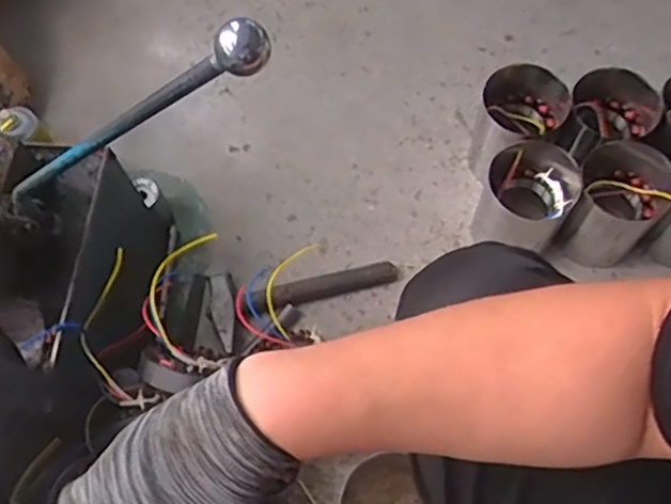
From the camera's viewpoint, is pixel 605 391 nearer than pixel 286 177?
Yes

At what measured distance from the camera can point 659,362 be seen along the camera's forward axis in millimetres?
360

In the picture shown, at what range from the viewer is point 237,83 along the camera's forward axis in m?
1.163

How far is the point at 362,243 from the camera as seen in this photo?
3.404ft

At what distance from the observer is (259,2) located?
4.001 ft

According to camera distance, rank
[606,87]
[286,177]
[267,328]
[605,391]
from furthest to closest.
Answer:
[286,177] → [606,87] → [267,328] → [605,391]

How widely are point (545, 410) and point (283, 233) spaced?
2.327 feet

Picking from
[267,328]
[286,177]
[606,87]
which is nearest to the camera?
[267,328]

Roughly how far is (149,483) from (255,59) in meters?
0.229

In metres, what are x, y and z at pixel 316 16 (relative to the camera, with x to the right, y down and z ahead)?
(-0.034, -0.428, 1.226)

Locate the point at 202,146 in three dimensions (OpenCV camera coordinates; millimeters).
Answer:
(-223, -176, 1129)

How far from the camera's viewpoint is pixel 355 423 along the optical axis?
0.357 m

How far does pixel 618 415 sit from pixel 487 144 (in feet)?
2.347

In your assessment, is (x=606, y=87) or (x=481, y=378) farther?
(x=606, y=87)

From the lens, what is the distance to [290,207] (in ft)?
3.504

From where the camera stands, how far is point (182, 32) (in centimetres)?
123.5

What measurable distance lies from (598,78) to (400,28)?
372 mm

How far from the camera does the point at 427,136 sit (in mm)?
1114

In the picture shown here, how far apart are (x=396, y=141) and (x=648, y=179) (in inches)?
15.24

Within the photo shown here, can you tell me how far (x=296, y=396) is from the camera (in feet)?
1.162

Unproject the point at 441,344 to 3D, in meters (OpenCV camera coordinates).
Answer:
(0.059, 0.051, 0.374)

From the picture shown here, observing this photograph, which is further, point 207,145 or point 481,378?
point 207,145

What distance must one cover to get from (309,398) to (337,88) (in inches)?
34.69
